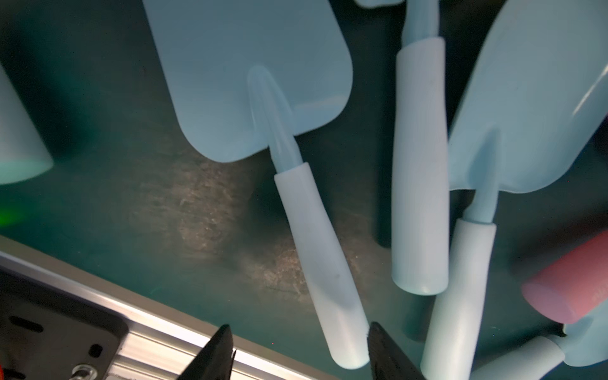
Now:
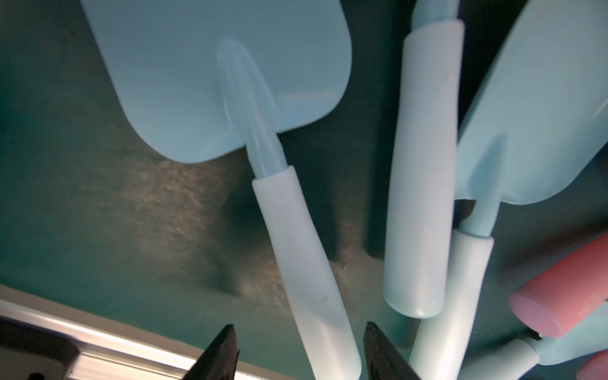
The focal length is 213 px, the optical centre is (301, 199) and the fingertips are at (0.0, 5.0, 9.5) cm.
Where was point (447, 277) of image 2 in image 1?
[450, 259]
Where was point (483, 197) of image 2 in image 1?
[482, 186]
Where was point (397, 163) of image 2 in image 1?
[397, 156]
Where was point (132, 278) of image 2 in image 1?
[174, 263]
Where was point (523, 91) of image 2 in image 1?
[506, 90]
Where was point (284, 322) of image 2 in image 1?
[302, 307]
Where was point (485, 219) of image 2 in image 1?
[486, 207]
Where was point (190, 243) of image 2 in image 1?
[222, 232]
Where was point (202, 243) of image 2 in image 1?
[232, 232]
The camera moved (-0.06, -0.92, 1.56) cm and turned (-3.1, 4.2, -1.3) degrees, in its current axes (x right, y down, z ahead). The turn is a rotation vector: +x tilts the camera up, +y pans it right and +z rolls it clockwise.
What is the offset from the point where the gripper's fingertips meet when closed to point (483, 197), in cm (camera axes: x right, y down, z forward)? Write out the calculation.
In image 1: (482, 186)
Lens distortion: small
Corrected for the turn = (482, 186) rotated by (3.1, -4.2, 1.3) degrees = (458, 179)
Shift in x = 458 − 483 = -25 px
Pixels from centre = 458 − 301 = 157 px
Depth = (focal length × move right − pixels from centre × move ahead) ÷ shift = (213 × (-0.06) − 157 × 1.56) ÷ (-25) = (-12.78 − 244.92) ÷ (-25) = -257.7 ÷ (-25) = 10.3 cm
Right of the camera = (x − centre x) × depth ÷ focal length = (483 − 301) × 10.3 ÷ 213 = 8.8 cm
Down from the camera = (y − centre y) × depth ÷ focal length = (197 − 199) × 10.3 ÷ 213 = -0.1 cm
From the fingertips = (right, down, depth) − fingertips = (8.8, -0.1, 10.3) − (0.0, 5.0, 9.5) = (8.8, -5.1, 0.8) cm
Would closing now pinch that exact spot? no
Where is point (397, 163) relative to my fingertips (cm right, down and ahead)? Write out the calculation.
In image 1: (397, 156)
Lens distortion: small
Corrected for the turn = (397, 156) rotated by (3.1, -4.2, 1.3) degrees = (381, 147)
Shift in x = 381 − 397 = -16 px
Pixels from centre = 381 − 301 = 80 px
Depth = (focal length × move right − pixels from centre × move ahead) ÷ shift = (213 × (-0.06) − 80 × 1.56) ÷ (-16) = (-12.78 − 124.8) ÷ (-16) = -137.58 ÷ (-16) = 8.6 cm
Right of the camera = (x − centre x) × depth ÷ focal length = (397 − 301) × 8.6 ÷ 213 = 3.9 cm
Down from the camera = (y − centre y) × depth ÷ focal length = (163 − 199) × 8.6 ÷ 213 = -1.5 cm
From the fingertips = (right, down, depth) − fingertips = (3.9, -1.5, 8.6) − (0.0, 5.0, 9.5) = (3.9, -6.5, -0.9) cm
Would closing now pinch that exact spot? no
